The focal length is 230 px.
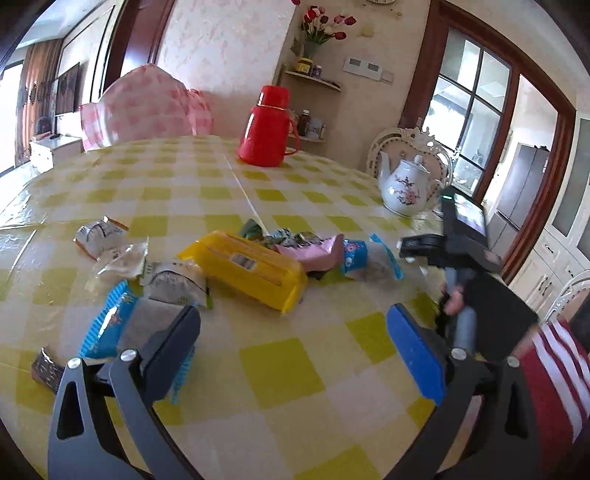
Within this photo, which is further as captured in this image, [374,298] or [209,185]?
[209,185]

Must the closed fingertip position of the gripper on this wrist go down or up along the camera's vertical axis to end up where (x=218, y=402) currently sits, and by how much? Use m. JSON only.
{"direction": "down", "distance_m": 0.078}

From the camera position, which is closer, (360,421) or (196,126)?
(360,421)

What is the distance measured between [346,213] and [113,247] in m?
0.421

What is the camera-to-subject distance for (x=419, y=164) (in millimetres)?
509

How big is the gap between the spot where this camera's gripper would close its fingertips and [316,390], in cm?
8.7

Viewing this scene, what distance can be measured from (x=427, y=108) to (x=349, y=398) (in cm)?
161.2

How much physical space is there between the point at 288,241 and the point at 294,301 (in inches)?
3.58

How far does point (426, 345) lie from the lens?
0.242ft

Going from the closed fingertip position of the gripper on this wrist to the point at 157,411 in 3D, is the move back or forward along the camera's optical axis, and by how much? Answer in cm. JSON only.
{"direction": "back", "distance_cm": 2.8}

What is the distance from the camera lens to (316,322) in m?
0.215

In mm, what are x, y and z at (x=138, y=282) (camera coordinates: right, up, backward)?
(-148, -37, -177)

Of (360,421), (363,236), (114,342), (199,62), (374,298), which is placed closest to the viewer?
(114,342)

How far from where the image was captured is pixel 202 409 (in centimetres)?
11.7

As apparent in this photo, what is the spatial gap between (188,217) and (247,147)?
35.7 centimetres

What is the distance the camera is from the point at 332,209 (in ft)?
1.538

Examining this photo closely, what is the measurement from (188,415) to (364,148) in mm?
1499

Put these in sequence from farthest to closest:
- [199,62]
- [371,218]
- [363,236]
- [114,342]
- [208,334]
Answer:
[199,62]
[371,218]
[363,236]
[208,334]
[114,342]

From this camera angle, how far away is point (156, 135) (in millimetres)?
870

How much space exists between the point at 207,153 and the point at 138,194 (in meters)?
0.337

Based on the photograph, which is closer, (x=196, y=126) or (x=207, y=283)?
(x=207, y=283)

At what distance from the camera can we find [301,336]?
0.647ft

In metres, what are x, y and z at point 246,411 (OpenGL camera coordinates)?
(-0.034, -0.119, -0.126)

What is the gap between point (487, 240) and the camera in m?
0.213

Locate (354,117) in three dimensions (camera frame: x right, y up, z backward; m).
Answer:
(0.381, 0.789, -1.238)

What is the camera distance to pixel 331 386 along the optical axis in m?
0.159

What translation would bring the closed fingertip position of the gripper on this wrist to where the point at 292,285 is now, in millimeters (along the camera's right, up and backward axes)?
(-2, -1, -59)
